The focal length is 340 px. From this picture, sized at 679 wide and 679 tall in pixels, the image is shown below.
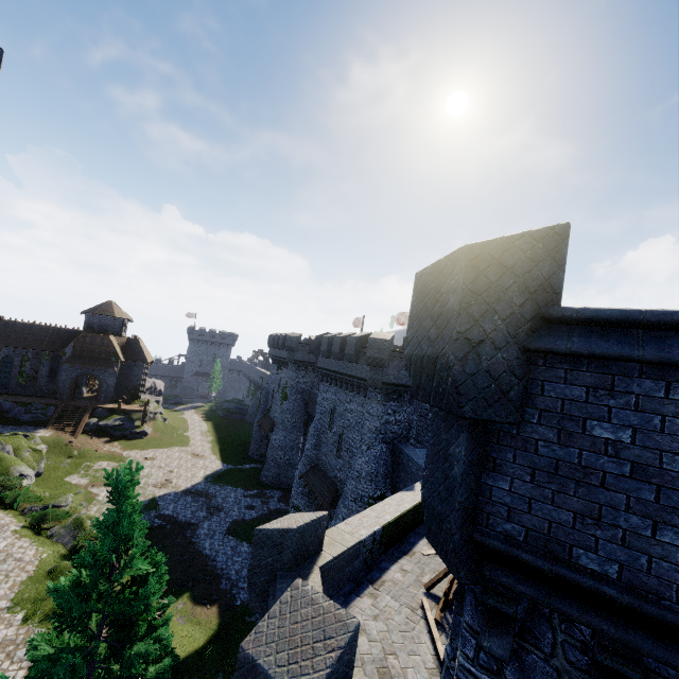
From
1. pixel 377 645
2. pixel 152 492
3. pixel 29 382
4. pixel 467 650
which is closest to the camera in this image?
pixel 467 650

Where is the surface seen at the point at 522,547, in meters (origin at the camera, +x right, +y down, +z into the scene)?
(1.86, 2.11, 3.44)

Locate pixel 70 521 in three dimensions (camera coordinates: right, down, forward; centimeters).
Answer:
(-1696, 1147, 2141)

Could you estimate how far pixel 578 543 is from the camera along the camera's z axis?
3.20 m

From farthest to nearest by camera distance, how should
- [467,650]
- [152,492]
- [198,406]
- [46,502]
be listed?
[198,406]
[152,492]
[46,502]
[467,650]

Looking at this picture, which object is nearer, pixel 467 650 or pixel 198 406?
pixel 467 650

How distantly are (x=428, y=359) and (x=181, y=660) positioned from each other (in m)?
19.8

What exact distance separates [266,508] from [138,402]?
2836 centimetres

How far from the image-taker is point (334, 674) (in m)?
4.82

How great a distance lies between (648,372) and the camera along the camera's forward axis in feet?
10.1

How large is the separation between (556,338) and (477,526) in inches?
85.9

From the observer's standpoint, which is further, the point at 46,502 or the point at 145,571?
the point at 46,502

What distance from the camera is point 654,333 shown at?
123 inches

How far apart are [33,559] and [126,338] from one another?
3772 centimetres

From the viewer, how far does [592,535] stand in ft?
10.3

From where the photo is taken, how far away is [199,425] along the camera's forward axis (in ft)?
188

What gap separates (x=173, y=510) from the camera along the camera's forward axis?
29016 millimetres

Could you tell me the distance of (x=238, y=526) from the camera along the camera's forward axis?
28.6 metres

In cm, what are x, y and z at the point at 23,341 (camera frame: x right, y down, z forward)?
(-4160, 21, 4475)

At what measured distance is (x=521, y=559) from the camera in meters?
3.39

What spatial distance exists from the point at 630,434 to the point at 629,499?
568mm

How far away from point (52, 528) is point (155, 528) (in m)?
6.95
